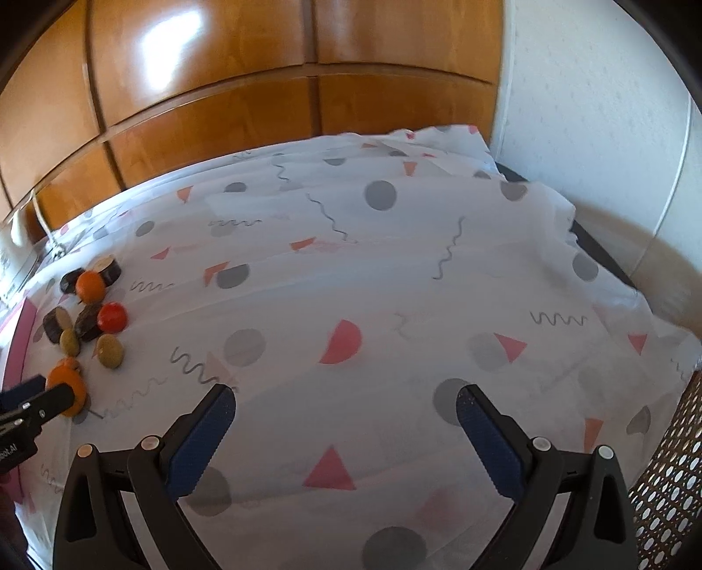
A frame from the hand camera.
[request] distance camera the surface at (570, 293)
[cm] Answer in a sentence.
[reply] The distance between the lens and the surface at (570, 293) is 19.2 centimetres.
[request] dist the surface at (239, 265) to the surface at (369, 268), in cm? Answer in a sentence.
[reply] The 3D distance between the surface at (239, 265) and the surface at (369, 268) comes to 11.6 centimetres.
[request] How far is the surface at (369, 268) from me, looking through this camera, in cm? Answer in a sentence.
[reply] From the look of it, the surface at (369, 268) is 21.7 centimetres from the camera.
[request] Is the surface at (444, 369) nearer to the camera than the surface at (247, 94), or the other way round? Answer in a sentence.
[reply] Of the surface at (247, 94) and the surface at (444, 369), the lower depth value goes to the surface at (444, 369).
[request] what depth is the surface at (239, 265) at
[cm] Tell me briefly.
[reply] The depth of the surface at (239, 265) is 22.9 centimetres.
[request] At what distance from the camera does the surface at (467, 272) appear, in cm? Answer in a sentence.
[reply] From the look of it, the surface at (467, 272) is 21.0 centimetres from the camera.
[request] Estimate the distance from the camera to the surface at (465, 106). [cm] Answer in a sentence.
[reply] The surface at (465, 106) lies at roughly 39.4 centimetres from the camera.
